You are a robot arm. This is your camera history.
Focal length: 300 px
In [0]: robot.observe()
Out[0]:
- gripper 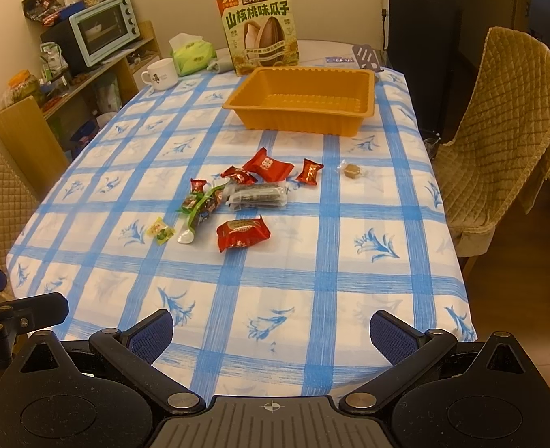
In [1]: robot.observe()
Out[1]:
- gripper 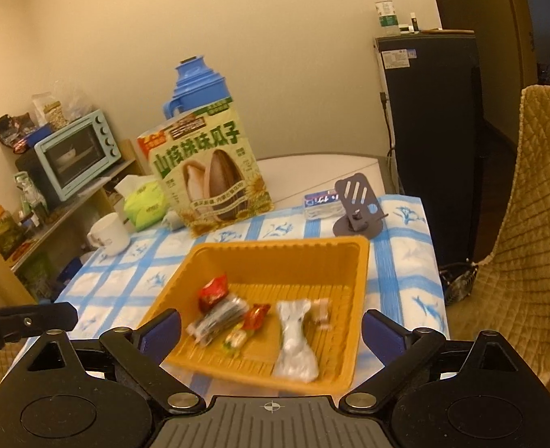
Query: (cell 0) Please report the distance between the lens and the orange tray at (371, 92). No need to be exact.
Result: Close to 52 cm.
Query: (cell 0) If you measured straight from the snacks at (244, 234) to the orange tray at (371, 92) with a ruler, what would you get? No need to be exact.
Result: They're about 37 cm apart.
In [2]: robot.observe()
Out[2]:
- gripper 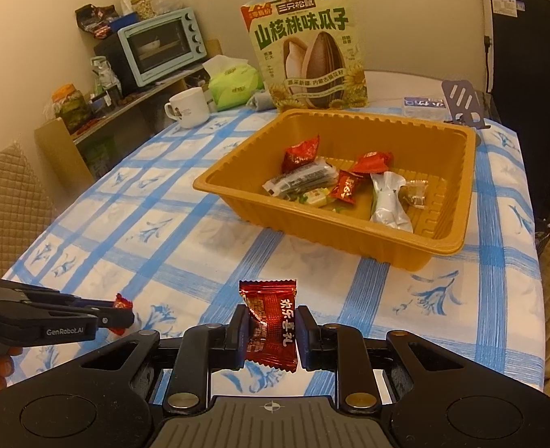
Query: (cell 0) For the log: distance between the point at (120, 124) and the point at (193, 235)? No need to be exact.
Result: 52 cm or so.
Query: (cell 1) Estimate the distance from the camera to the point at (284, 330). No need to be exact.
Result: 34 cm or so.
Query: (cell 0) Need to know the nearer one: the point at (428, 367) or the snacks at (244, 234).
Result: The point at (428, 367) is nearer.
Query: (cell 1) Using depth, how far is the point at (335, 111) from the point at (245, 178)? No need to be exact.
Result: ~70 cm
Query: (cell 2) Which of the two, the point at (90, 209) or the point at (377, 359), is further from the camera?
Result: It's the point at (90, 209).
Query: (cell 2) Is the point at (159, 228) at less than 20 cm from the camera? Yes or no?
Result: no
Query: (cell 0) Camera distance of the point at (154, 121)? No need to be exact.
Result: Somewhere near 68 cm.
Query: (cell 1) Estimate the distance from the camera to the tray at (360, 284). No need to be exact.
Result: It's about 32 cm away.
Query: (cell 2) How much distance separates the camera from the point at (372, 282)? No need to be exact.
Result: 26 cm from the camera.
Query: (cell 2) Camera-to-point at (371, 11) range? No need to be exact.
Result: 90 cm or so.
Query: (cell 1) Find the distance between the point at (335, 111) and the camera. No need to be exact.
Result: It's 112 cm away.
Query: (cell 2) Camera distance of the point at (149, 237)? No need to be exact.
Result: The depth is 39 cm.
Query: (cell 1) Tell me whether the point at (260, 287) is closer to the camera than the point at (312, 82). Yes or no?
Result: yes
